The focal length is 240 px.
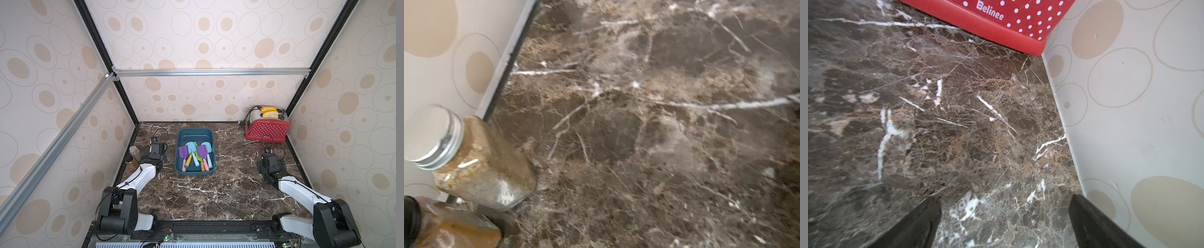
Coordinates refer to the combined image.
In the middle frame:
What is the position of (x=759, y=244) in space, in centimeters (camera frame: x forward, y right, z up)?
(18.1, 11.4, -8.3)

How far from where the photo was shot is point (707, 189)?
0.205 metres

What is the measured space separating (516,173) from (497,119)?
0.364ft

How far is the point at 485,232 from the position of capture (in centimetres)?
19.9

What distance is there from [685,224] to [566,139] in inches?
5.30

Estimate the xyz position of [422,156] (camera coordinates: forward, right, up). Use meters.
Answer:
(0.136, -0.113, -0.019)

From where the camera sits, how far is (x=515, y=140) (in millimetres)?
266

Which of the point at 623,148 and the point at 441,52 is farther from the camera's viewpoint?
the point at 441,52

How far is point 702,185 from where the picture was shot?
207mm

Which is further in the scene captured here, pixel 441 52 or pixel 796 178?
pixel 441 52

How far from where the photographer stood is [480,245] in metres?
0.191

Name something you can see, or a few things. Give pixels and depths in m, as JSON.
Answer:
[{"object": "silver-capped jar", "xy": [474, 157], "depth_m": 0.162}, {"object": "black-capped jar", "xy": [434, 235], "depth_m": 0.149}]

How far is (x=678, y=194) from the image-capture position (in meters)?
0.207

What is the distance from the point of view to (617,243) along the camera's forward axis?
0.197m

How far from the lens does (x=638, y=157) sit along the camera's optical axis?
0.749 feet

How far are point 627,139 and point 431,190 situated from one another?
26.5 centimetres

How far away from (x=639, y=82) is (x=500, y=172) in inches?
6.57

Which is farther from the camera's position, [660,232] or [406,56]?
[406,56]
